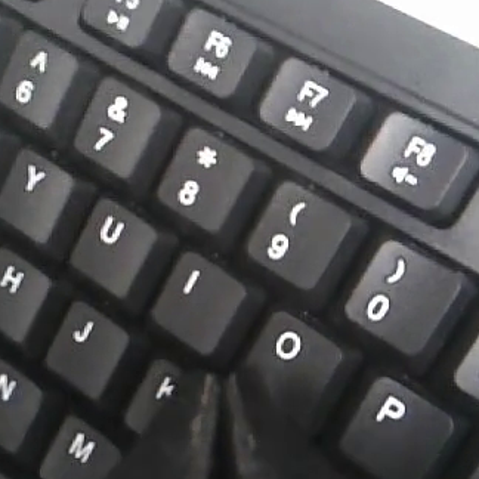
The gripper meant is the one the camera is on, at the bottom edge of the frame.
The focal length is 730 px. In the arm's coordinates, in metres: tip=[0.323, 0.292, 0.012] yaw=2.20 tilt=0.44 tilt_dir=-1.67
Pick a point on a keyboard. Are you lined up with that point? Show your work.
Keyboard: pixel (51, 181)
Spot straight below the gripper: (232, 451)
Offset right in the picture ~ -0.038 m
Offset up in the picture ~ 0.046 m
Picture right, in the arm's axes = (cos(yaw), sin(yaw)) = (cos(2.20), sin(2.20)) = (-0.589, 0.808)
Picture up, in the arm's axes = (-sin(yaw), cos(yaw)) = (-0.808, -0.589)
Move = offset right * picture right + offset up * picture up = -0.038 * (-0.589, 0.808) + 0.046 * (-0.808, -0.589) = (-0.015, -0.058) m
New position = tip + move = (0.323, 0.292) + (-0.015, -0.058) = (0.308, 0.234) m
Length of the move = sqrt((-0.015)**2 + (-0.058)**2) = 0.060 m
Lined up (within 0.02 m)? 0.060 >= 0.02, so no
